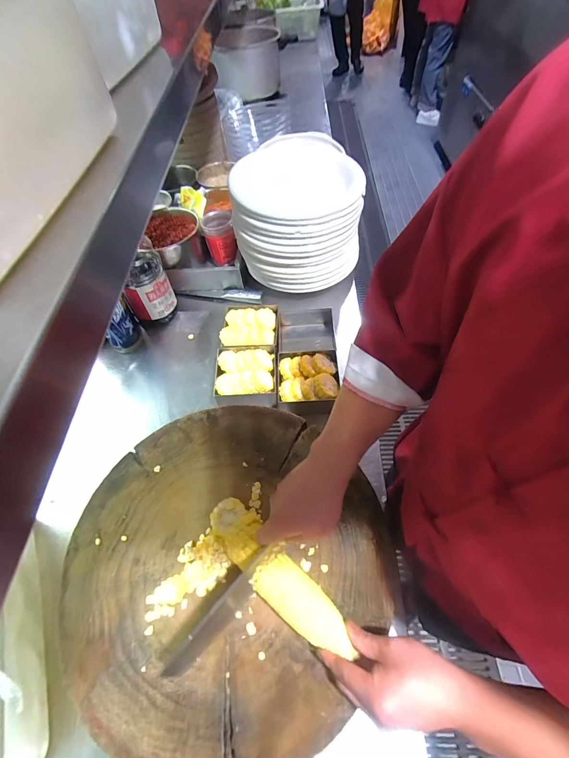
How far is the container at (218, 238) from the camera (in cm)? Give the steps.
Edge pixels: (214, 211), (224, 266)
True span ≈ 15.3 cm
Apparent span = sqrt((224 - 214)^2 + (266 - 211)^2) = 56 px
Focal length ≈ 350 px
Depth = focal length * true span / apparent span = 350 * 15.3 / 56 = 95.6 cm
